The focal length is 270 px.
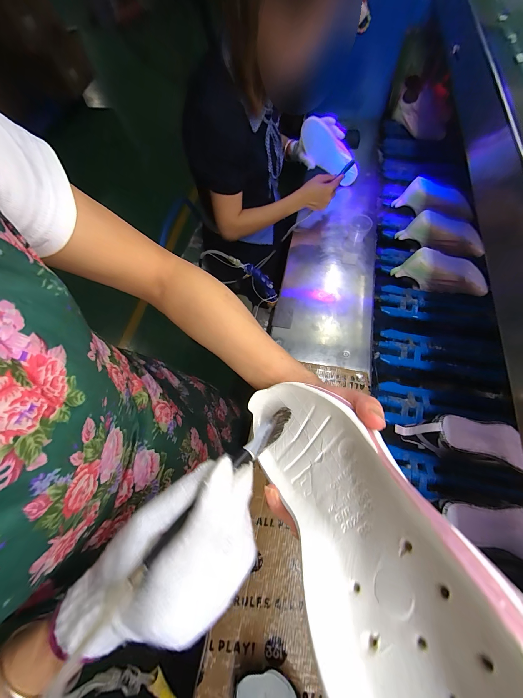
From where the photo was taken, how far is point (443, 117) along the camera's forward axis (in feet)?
2.801

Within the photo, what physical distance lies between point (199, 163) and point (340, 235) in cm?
45.5

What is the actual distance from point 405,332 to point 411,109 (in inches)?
30.31

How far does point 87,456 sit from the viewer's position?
0.659ft

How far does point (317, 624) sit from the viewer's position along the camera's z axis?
125 mm

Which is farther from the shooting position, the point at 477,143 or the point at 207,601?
the point at 477,143

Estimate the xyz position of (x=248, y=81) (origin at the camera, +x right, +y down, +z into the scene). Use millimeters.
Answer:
(-27, -543, 557)

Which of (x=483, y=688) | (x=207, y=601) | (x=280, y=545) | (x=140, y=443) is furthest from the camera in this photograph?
(x=280, y=545)

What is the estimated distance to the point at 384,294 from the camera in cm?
70.5

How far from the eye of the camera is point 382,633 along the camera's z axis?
4.75 inches

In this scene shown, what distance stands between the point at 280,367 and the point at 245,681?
0.428m

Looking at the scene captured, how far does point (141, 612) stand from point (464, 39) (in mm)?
1217

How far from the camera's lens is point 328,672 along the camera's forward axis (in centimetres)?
11.1

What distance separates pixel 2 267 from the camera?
157mm

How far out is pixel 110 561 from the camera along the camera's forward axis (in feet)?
0.616

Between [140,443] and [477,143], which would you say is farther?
[477,143]

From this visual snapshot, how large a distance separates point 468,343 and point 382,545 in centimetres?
62.5

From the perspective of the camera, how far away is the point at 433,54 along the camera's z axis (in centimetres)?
74.6

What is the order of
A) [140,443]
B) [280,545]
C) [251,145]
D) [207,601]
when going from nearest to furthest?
[207,601]
[140,443]
[280,545]
[251,145]

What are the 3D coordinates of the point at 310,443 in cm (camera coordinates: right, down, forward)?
(4.2, 7.9, 23.1)

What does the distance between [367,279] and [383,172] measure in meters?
0.466

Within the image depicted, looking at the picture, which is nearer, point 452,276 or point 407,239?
point 452,276

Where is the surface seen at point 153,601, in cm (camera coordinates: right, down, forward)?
(-6.2, 14.5, 15.8)
